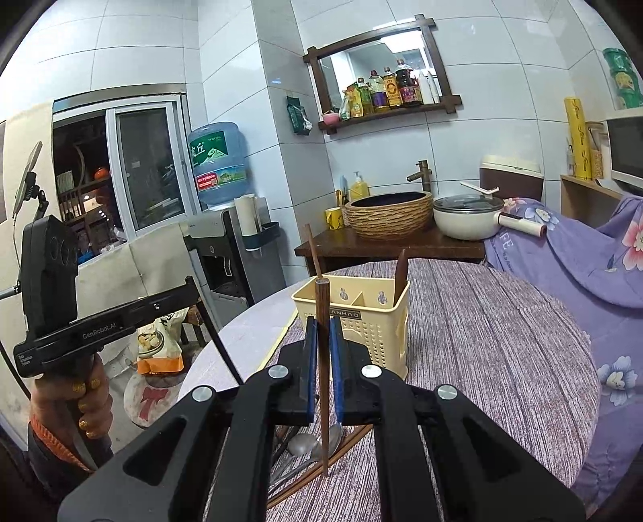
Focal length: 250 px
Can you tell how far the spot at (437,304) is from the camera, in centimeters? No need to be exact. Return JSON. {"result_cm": 48}
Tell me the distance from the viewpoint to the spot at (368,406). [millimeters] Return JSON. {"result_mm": 65}
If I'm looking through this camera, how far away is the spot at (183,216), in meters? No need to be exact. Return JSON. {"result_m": 1.16}
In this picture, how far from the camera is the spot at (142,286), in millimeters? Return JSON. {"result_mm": 937}
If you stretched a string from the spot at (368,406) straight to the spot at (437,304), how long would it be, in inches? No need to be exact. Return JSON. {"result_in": 19}
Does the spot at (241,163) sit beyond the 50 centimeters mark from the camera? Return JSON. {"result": true}
